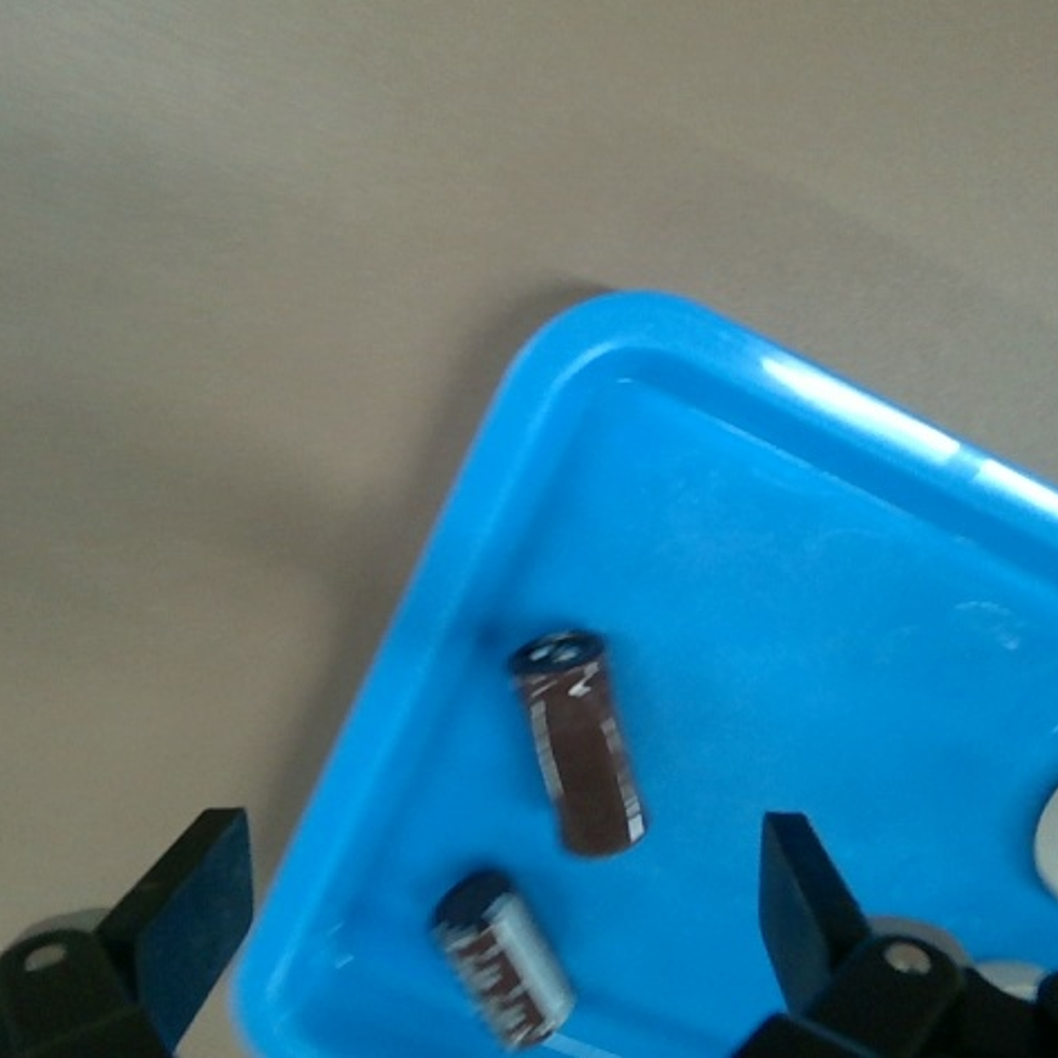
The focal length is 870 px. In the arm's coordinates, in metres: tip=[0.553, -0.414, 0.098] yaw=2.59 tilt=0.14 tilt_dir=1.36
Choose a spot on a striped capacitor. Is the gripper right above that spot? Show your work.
Striped capacitor: pixel (504, 953)
Spot straight below the gripper: (509, 682)
Gap right in the picture ≈ -0.005 m
Gap up in the picture ≈ -0.085 m
Picture right, in the arm's axes = (cos(yaw), sin(yaw)) = (cos(2.59), sin(2.59)) = (-0.852, 0.524)
Picture up, in the arm's axes = (-sin(yaw), cos(yaw)) = (-0.524, -0.852)
Move = gap right · picture right + gap up · picture up = -0.005 · (-0.852, 0.524) + (-0.085) · (-0.524, -0.852) = (0.049, 0.070) m
Goal = tip + move = (0.553, -0.414) + (0.049, 0.070) = (0.602, -0.344) m
Distance to move = √(0.049² + 0.070²) = 0.085 m
Lined up (within 0.02 m)? 0.085 ≥ 0.02, so no
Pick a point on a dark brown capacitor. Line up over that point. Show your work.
Dark brown capacitor: pixel (582, 741)
Spot straight below the gripper: (509, 682)
Gap right in the picture ≈ 0.020 m
Gap up in the picture ≈ -0.015 m
Picture right, in the arm's axes = (cos(yaw), sin(yaw)) = (cos(2.59), sin(2.59)) = (-0.852, 0.524)
Picture up, in the arm's axes = (-sin(yaw), cos(yaw)) = (-0.524, -0.852)
Move = gap right · picture right + gap up · picture up = 0.020 · (-0.852, 0.524) + (-0.015) · (-0.524, -0.852) = (-0.009, 0.023) m
Goal = tip + move = (0.553, -0.414) + (-0.009, 0.023) = (0.544, -0.391) m
Distance to move = √((-0.009)² + 0.023²) = 0.025 m
Lined up before the move (within 0.02 m)? 0.025 ≥ 0.02, so no
